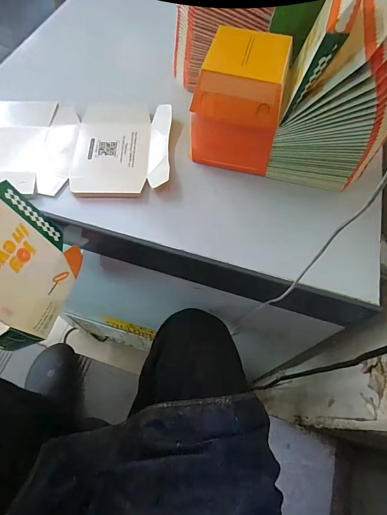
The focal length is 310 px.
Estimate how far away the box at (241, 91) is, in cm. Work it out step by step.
Edges: (250, 30), (224, 168)
Actual size ≈ 18.3 cm
Size in pixels = sqrt((250 - 224)^2 + (168 - 30)^2) = 140 px
Distance = focal length * actual size / size in pixels = 310 * 18.3 / 140 = 40.5 cm
